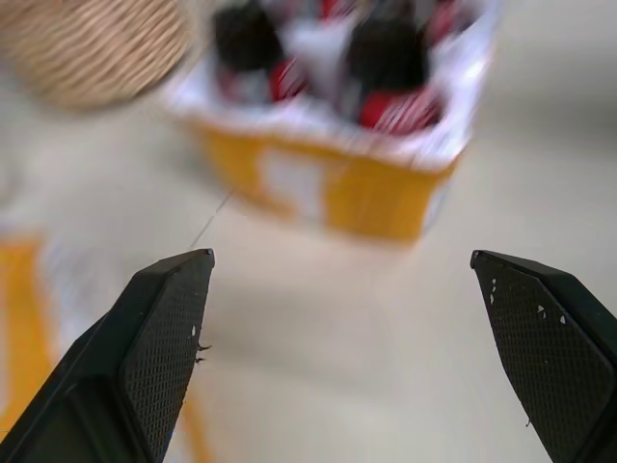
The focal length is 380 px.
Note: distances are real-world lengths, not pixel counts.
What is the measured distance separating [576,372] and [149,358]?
7.2cm

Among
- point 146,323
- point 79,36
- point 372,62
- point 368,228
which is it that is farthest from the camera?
point 79,36

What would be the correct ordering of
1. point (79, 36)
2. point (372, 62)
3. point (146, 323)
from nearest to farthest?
point (146, 323) → point (372, 62) → point (79, 36)

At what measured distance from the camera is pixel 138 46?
0.36 metres

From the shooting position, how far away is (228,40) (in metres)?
0.20

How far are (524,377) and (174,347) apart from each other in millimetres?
72

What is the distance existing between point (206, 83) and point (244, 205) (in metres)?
0.10

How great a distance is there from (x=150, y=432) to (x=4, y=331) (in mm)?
126

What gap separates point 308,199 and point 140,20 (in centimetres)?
25.9

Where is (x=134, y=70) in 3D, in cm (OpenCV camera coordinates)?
(-17.2, -16.1, 37.2)

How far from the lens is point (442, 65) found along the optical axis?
8.43 inches

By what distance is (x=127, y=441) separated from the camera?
2.37 inches

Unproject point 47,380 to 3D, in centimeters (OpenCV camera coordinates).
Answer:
(-3.9, 2.2, 5.6)

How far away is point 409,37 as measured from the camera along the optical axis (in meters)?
0.17

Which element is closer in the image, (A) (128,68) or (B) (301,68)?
(B) (301,68)

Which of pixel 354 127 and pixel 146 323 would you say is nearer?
pixel 146 323

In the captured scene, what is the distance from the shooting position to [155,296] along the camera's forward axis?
0.226ft

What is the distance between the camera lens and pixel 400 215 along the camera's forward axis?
233mm

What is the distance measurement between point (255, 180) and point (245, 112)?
59 millimetres

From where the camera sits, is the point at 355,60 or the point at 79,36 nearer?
the point at 355,60

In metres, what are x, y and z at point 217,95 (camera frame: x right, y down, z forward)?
(-0.053, -0.080, 0.219)

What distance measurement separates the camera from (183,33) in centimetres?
39.3

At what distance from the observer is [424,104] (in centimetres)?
18.9
